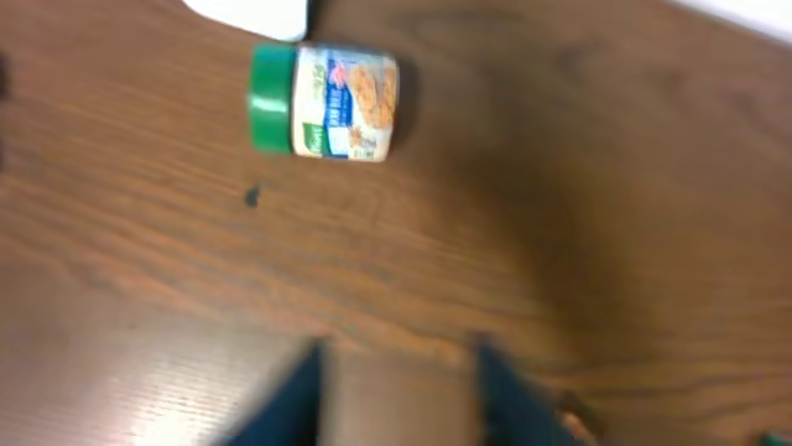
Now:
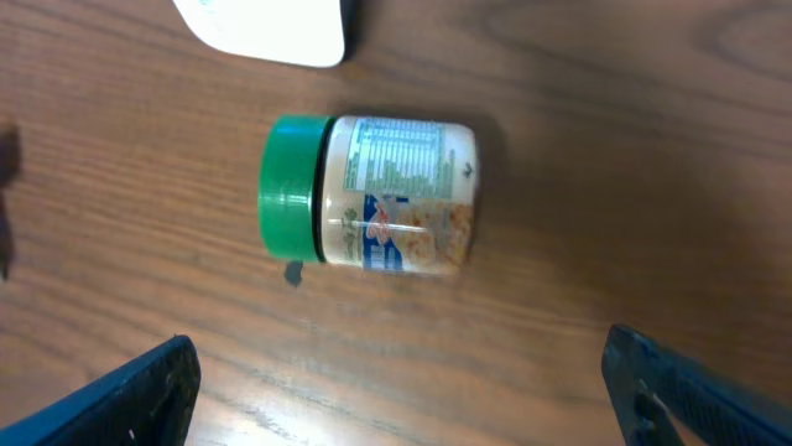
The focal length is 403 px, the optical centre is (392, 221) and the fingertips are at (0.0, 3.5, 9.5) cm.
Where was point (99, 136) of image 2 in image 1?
[87, 72]
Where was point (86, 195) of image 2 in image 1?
[71, 120]
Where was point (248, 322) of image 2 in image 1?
[211, 231]
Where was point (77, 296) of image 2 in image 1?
[60, 203]
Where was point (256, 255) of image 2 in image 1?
[221, 182]
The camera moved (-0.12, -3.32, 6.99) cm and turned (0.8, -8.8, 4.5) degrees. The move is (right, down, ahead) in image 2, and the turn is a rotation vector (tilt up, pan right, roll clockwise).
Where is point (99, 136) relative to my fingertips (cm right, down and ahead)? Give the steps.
Match in image 1: (87, 72)
Lens distortion: small
Corrected for the turn = (87, 72) rotated by (-0.8, 8.8, -4.5) degrees = (167, 112)
Disparity in x = 167 - 99 = 68 px
Pixels from centre = 167 - 392 = -225 px
Depth = (focal length * move right - pixels from centre * move ahead) / disparity = (403 * (-0.12) - (-225) * 6.99) / 68 = (-48.36 - (-1572.75)) / 68 = 1524.39 / 68 = 22.4 cm
Right of the camera ~ -16.5 cm
Down from the camera ~ -4.7 cm
From the fingertips = (right, down, depth) - fingertips = (-16.5, -4.7, 22.4) - (0.0, 3.5, 9.5) = (-16.5, -8.2, 12.9) cm
Between the fingers? no
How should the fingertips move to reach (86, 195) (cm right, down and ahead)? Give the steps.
Match in image 1: (71, 120)
Lens distortion: small
Corrected for the turn = (71, 120) rotated by (-0.8, 8.8, -4.5) degrees = (157, 156)
Disparity in x = 157 - 86 = 71 px
Pixels from centre = 157 - 392 = -235 px
Depth = (focal length * move right - pixels from centre * move ahead) / disparity = (403 * (-0.12) - (-235) * 6.99) / 71 = (-48.36 - (-1642.65)) / 71 = 1594.29 / 71 = 22.5 cm
Right of the camera ~ -17.3 cm
Down from the camera ~ -1.5 cm
From the fingertips = (right, down, depth) - fingertips = (-17.3, -1.5, 22.5) - (0.0, 3.5, 9.5) = (-17.3, -5.0, 13.0) cm
Between the fingers? no
